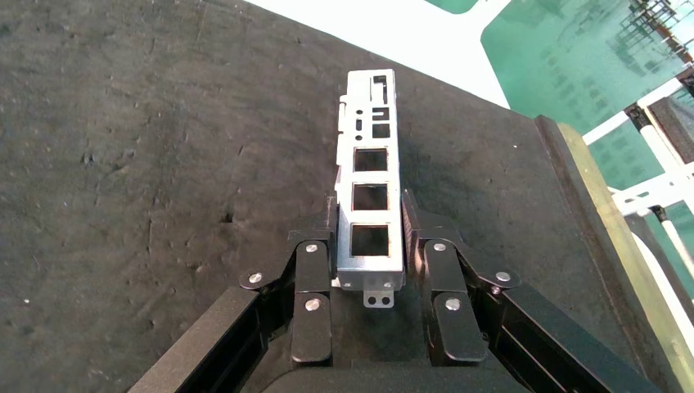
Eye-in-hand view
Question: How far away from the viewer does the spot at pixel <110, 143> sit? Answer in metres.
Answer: 0.153

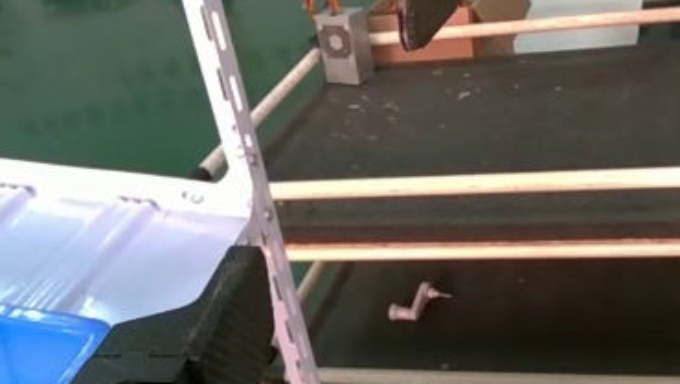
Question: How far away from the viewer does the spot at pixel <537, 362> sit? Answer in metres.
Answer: 1.493

